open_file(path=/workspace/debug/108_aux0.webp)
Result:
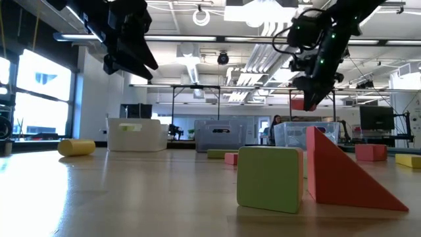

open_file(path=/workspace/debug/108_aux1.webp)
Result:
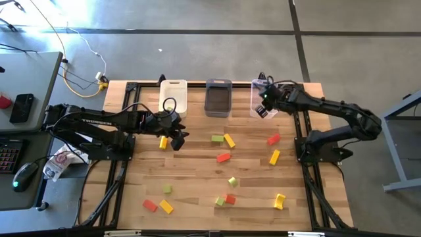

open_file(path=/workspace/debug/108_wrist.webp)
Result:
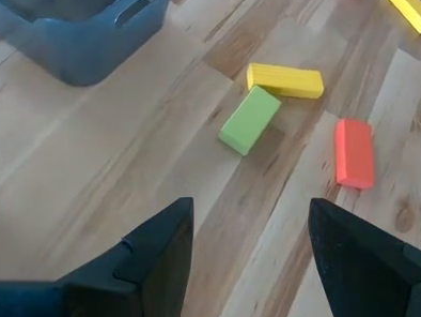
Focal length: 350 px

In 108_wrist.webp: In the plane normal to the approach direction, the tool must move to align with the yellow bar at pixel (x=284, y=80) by 4.4 cm right and 1.1 cm up.
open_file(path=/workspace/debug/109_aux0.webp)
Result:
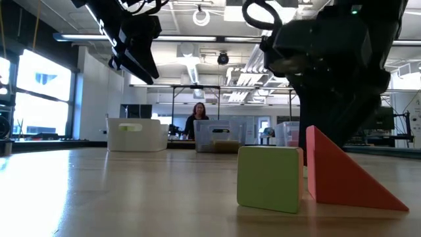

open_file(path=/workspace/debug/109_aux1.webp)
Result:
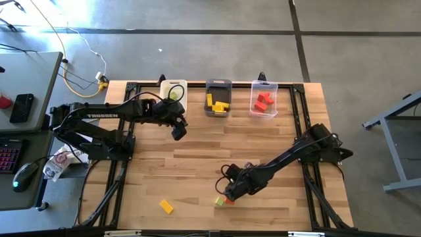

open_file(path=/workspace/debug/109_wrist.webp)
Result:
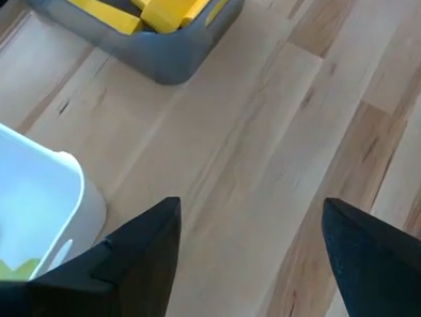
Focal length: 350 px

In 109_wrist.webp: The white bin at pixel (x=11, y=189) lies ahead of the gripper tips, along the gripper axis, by 13.3 cm.
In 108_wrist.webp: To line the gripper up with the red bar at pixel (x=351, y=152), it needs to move 10.1 cm right.
